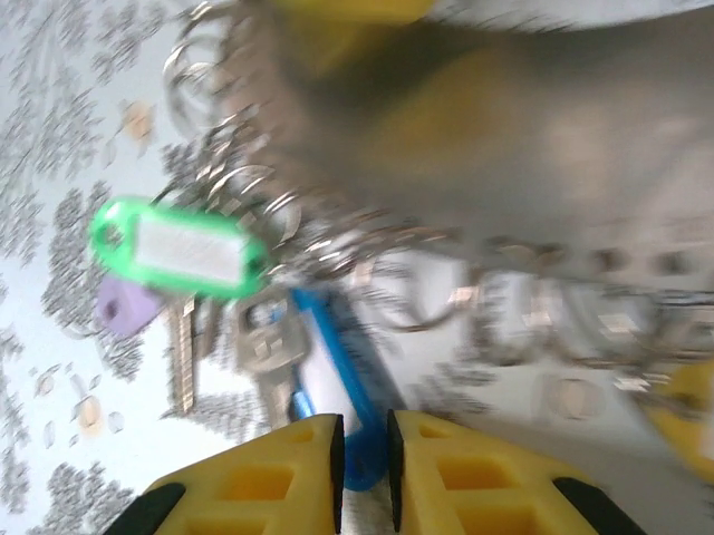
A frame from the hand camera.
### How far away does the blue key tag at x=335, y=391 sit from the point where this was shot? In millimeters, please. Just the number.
103

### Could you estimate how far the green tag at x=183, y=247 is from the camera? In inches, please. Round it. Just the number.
4

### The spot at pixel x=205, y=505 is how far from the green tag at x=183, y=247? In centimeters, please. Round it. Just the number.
7

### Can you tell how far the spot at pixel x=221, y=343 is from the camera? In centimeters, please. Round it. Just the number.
12

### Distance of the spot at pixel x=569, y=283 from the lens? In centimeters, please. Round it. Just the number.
8

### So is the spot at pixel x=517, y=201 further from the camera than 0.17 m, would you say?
no

